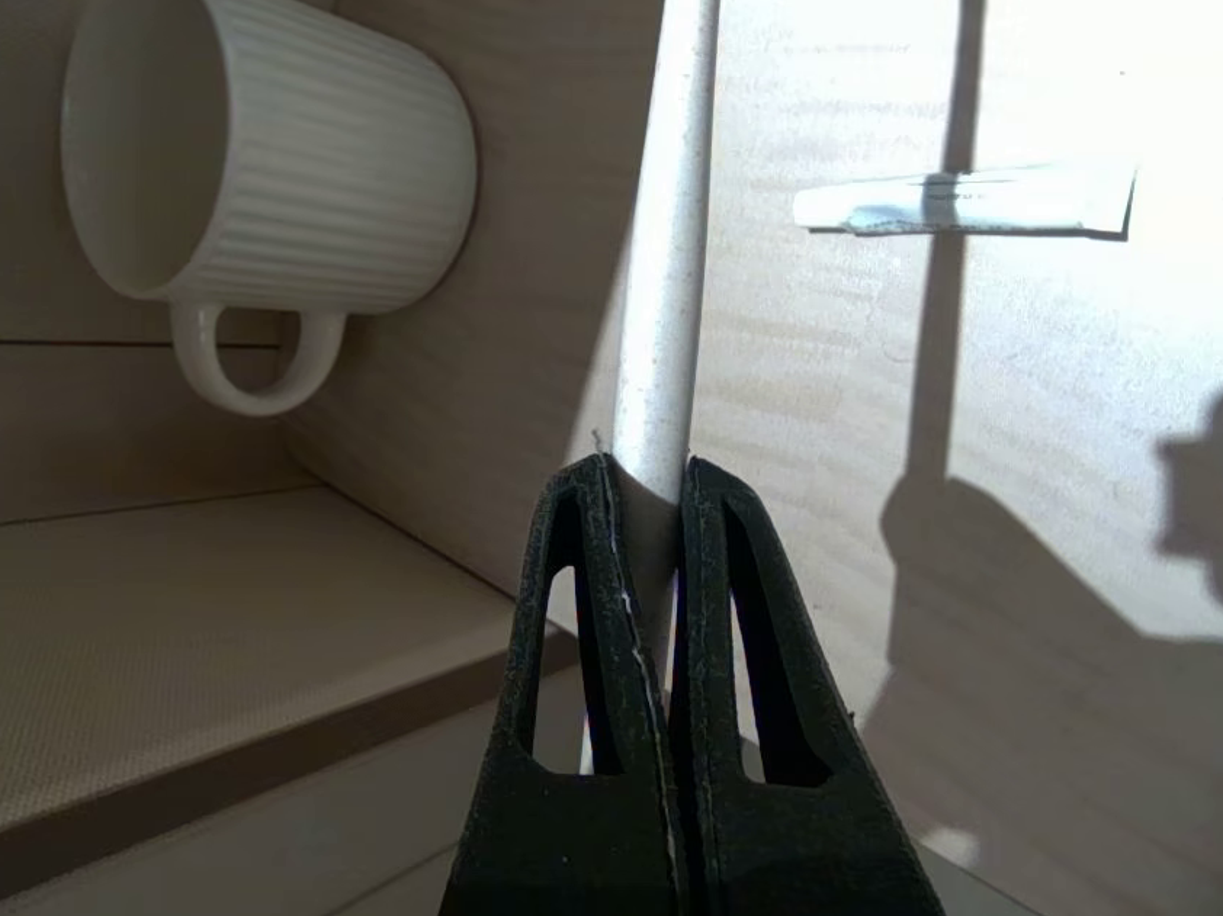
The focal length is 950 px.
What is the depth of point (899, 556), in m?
0.240
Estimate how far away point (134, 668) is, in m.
0.235
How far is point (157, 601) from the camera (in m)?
0.267
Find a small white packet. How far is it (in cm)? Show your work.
Location: (963, 203)
Edges: (796, 195), (1132, 199)
Span in the image = sqrt((1132 - 796)**2 + (199 - 195)**2) = 336 px
True span ~ 7.5 cm
Depth = focal length * true span / span in the image = 950 * 7.5 / 336 = 21.2 cm
